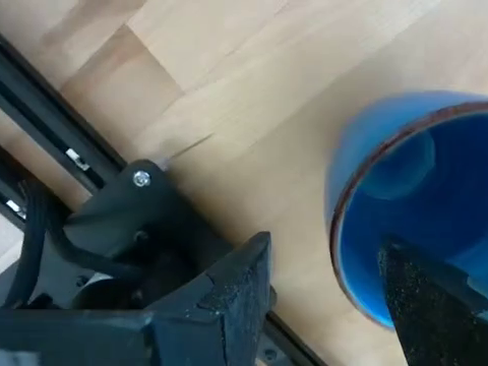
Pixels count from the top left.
The forward offset of the blue mug from the gripper's fingertips along the tool axis is 66 mm.
To center on the blue mug, the arm must translate right.
